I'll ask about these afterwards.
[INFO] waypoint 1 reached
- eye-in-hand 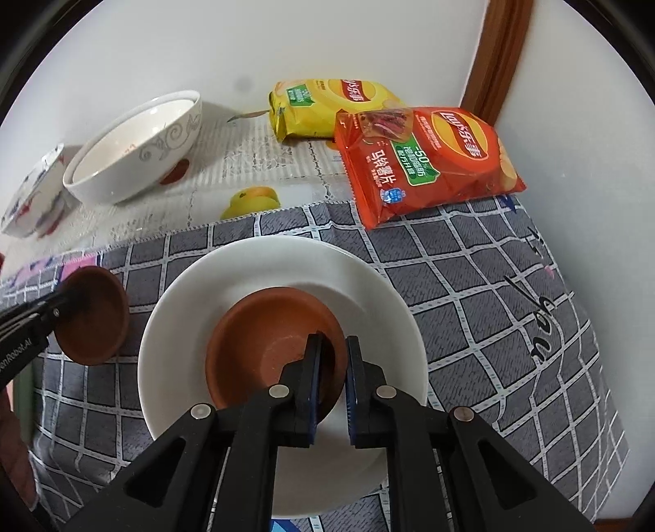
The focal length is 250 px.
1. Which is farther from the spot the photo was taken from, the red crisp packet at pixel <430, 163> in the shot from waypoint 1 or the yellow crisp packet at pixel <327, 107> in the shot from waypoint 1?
Of the red crisp packet at pixel <430, 163> in the shot from waypoint 1 and the yellow crisp packet at pixel <327, 107> in the shot from waypoint 1, the more remote from the camera is the yellow crisp packet.
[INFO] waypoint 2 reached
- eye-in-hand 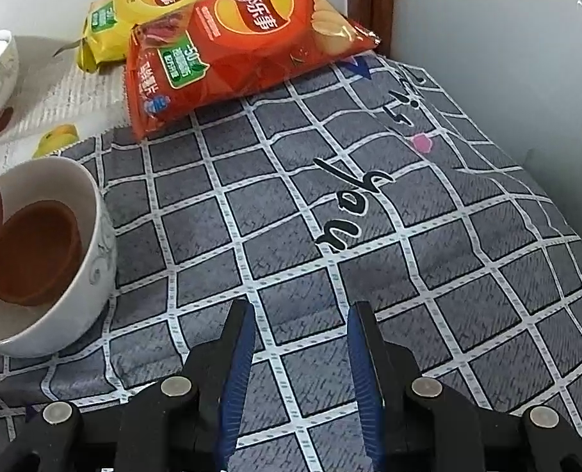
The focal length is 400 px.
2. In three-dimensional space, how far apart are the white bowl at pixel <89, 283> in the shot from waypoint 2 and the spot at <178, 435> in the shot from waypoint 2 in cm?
From the white bowl at pixel <89, 283> in the shot from waypoint 2 to the spot at <178, 435> in the shot from waypoint 2 it is 12.8cm.
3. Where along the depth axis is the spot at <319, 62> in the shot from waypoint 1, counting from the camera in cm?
The depth at the spot at <319, 62> in the shot from waypoint 1 is 26.3cm.
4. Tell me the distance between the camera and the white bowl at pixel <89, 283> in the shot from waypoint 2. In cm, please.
The white bowl at pixel <89, 283> in the shot from waypoint 2 appears at a camera distance of 17.1cm.
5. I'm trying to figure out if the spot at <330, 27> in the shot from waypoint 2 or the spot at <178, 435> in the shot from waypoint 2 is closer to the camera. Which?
Of the spot at <330, 27> in the shot from waypoint 2 and the spot at <178, 435> in the shot from waypoint 2, the shallower in depth is the spot at <178, 435> in the shot from waypoint 2.
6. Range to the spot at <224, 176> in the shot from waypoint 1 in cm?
The distance between the lens and the spot at <224, 176> in the shot from waypoint 1 is 22.3cm.
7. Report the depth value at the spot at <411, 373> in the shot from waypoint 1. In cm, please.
The distance between the lens and the spot at <411, 373> in the shot from waypoint 1 is 9.4cm.
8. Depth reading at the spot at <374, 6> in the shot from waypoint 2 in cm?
The depth of the spot at <374, 6> in the shot from waypoint 2 is 47.8cm.
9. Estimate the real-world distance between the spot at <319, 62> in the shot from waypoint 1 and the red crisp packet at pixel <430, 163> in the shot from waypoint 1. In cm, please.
Measured point to point, the spot at <319, 62> in the shot from waypoint 1 and the red crisp packet at pixel <430, 163> in the shot from waypoint 1 are 25.6cm apart.
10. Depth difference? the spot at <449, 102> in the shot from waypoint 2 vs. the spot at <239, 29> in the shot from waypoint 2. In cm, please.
The spot at <449, 102> in the shot from waypoint 2 is more remote from the camera than the spot at <239, 29> in the shot from waypoint 2 by 7.0cm.
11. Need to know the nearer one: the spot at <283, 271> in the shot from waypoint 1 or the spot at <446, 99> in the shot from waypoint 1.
Comparing the spot at <283, 271> in the shot from waypoint 1 and the spot at <446, 99> in the shot from waypoint 1, the smaller distance from the camera belongs to the spot at <283, 271> in the shot from waypoint 1.
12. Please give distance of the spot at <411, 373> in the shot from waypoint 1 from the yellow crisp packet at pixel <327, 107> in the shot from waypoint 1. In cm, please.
The yellow crisp packet at pixel <327, 107> in the shot from waypoint 1 lies at a distance from the spot at <411, 373> in the shot from waypoint 1 of about 26.1cm.
